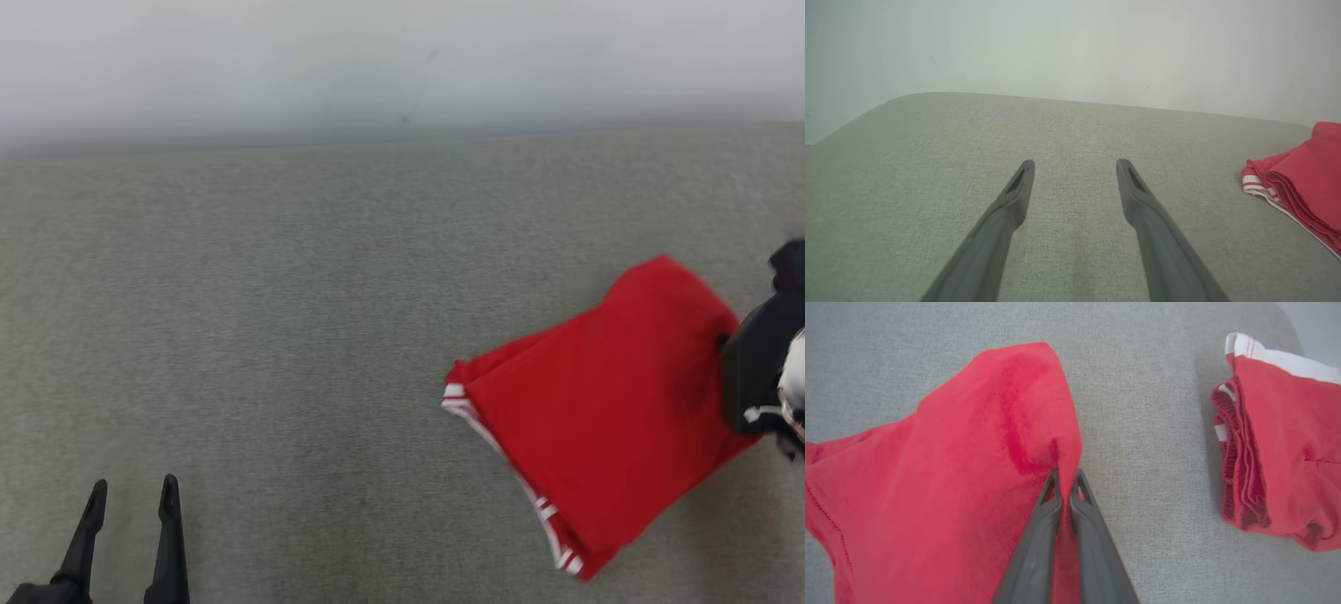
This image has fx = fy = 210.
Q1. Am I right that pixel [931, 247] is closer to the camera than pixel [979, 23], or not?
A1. yes

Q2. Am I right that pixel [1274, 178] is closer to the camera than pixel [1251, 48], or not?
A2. yes

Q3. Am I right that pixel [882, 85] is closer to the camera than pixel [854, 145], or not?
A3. no

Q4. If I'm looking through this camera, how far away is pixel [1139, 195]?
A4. around 80 mm

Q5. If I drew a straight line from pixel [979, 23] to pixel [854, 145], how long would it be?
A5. around 391 mm

